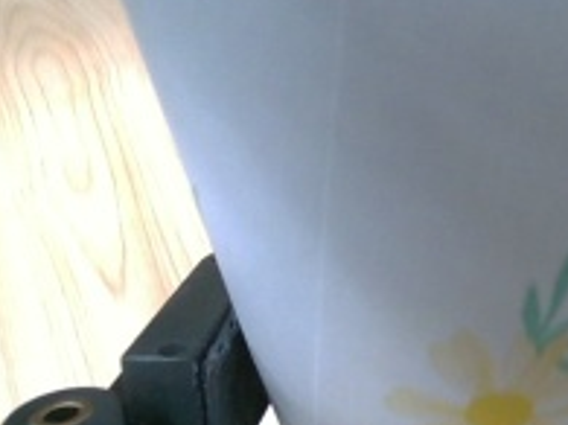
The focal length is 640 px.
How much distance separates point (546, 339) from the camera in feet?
0.172

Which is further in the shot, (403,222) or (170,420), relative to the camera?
(170,420)

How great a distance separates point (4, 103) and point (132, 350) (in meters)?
0.228

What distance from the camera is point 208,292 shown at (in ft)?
0.283

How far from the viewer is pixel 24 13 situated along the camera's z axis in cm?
32.8

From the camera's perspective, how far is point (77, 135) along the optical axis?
0.823 ft

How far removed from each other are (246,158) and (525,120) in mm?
22

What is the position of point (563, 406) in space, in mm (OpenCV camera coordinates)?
(27, 19, 57)

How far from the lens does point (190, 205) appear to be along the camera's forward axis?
0.212 meters

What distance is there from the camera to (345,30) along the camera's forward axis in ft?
0.136

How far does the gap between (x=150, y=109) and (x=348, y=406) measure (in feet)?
0.679

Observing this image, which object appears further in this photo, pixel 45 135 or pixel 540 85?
pixel 45 135

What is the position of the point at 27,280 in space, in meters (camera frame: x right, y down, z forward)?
(-0.074, 0.021, 0.204)

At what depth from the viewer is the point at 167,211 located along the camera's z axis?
0.696 feet

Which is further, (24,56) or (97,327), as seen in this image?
(24,56)

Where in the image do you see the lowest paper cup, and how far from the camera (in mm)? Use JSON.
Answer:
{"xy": [476, 248], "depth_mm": 48}

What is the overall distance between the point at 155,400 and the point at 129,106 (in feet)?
0.657

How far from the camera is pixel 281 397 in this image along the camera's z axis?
7.3 cm
